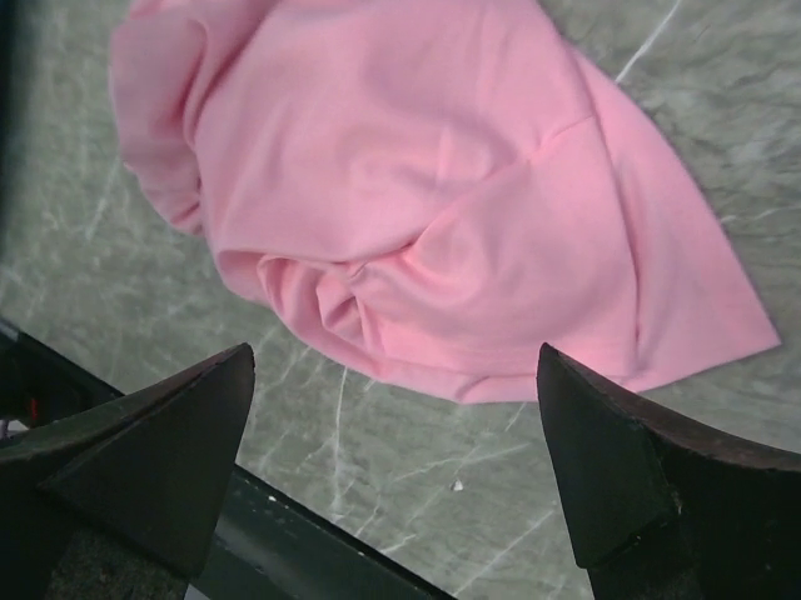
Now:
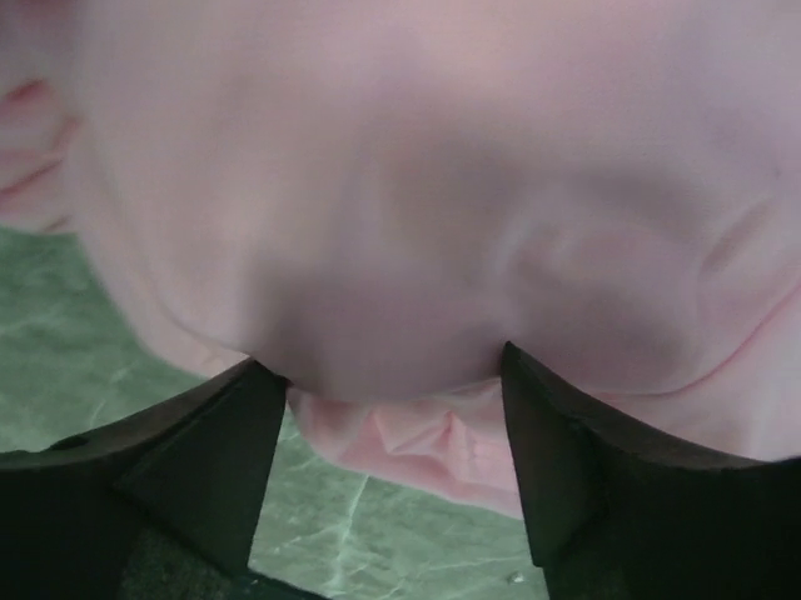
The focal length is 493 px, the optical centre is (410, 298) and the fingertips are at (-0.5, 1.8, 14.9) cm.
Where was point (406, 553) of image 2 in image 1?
[376, 462]
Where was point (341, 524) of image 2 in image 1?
[333, 436]
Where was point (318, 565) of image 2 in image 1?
[324, 484]
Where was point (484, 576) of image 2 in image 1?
[434, 485]
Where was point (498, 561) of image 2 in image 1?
[440, 466]
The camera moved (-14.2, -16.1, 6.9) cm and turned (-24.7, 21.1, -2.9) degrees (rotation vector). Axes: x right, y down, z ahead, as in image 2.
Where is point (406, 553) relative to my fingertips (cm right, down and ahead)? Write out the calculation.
In image 1: (376, 462)
Lens distortion: small
Corrected for the turn = (376, 462) rotated by (24.7, -21.1, 2.9) degrees = (180, 239)
Parallax in y = 239 - 553 = -314 px
Pixels from centre = 239 - 298 = -59 px
Depth = (focal length · move down - pixels from centre · move ahead) / parallax = (493 · (-16.1) - (-59) · 6.9) / (-314) = (-7937.3 - (-407.1)) / (-314) = -7530.2 / (-314) = 24.0 cm
Right of the camera = (x - centre x) · depth / focal length = (406 - 410) · 24.0 / 493 = -0.2 cm
Down from the camera = (y - centre y) · depth / focal length = (553 - 298) · 24.0 / 493 = 12.4 cm
From the fingertips = (right, down, depth) - fingertips = (-0.2, 12.4, 24.0) - (-0.5, 1.8, 14.9) = (0.3, 10.6, 9.1) cm
Between the fingers? no
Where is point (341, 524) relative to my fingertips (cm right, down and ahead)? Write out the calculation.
In image 1: (333, 436)
Lens distortion: small
Corrected for the turn = (333, 436) rotated by (24.7, -21.1, 2.9) degrees = (126, 211)
Parallax in y = 211 - 524 = -313 px
Pixels from centre = 211 - 298 = -87 px
Depth = (focal length · move down - pixels from centre · move ahead) / parallax = (493 · (-16.1) - (-87) · 6.9) / (-313) = (-7937.3 - (-600.3)) / (-313) = -7337 / (-313) = 23.4 cm
Right of the camera = (x - centre x) · depth / focal length = (341 - 410) · 23.4 / 493 = -3.3 cm
Down from the camera = (y - centre y) · depth / focal length = (524 - 298) · 23.4 / 493 = 10.7 cm
From the fingertips = (right, down, depth) - fingertips = (-3.3, 10.7, 23.4) - (-0.5, 1.8, 14.9) = (-2.8, 8.9, 8.5) cm
Between the fingers? no
